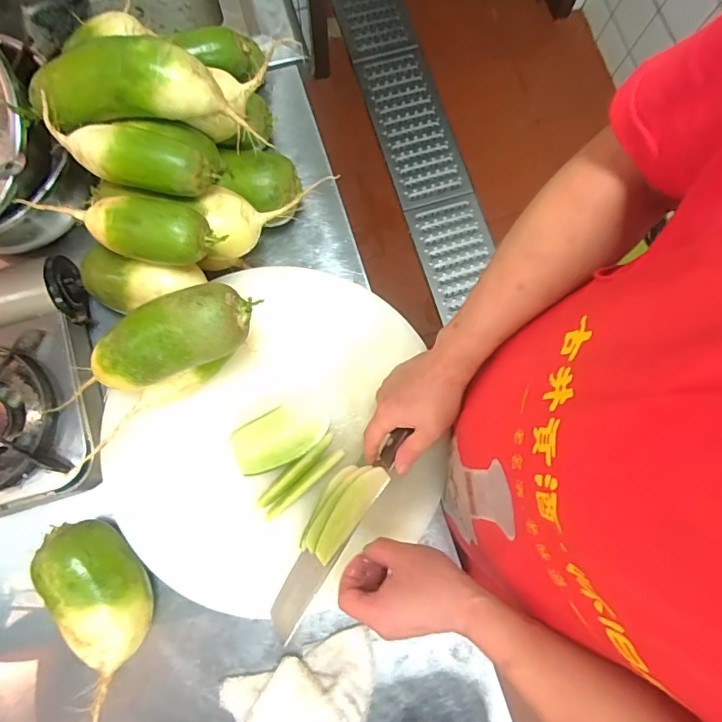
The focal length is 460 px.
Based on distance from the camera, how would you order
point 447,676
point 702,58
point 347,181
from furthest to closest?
1. point 347,181
2. point 447,676
3. point 702,58

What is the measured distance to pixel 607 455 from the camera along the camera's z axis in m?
0.245

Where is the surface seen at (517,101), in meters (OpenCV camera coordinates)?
(0.553, -0.914, 1.636)

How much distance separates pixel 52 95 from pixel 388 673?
0.754 meters

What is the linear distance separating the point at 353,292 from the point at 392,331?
7.2cm

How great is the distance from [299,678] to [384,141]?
1547 millimetres

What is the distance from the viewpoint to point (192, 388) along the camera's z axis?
21.45 inches

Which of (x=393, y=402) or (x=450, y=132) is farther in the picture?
(x=450, y=132)

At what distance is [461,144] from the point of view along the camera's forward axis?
1655mm

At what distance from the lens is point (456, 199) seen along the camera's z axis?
1547mm

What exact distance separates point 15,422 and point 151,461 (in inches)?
6.57

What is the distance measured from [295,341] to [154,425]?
0.725 ft

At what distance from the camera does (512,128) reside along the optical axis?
164.3 cm

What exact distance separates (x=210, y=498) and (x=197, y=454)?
0.058 m

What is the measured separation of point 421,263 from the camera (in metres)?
1.509

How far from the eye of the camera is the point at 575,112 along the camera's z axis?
1.624 meters

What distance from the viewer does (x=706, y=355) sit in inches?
7.91

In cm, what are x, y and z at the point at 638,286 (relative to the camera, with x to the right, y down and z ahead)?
(15.8, -4.3, 26.4)

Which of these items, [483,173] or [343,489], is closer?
[343,489]

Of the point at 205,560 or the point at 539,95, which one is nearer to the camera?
the point at 205,560

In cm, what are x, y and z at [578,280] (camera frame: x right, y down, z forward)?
(18.3, -6.8, 39.0)

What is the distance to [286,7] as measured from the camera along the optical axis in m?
0.744

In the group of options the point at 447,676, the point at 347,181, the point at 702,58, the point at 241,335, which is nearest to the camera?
the point at 702,58
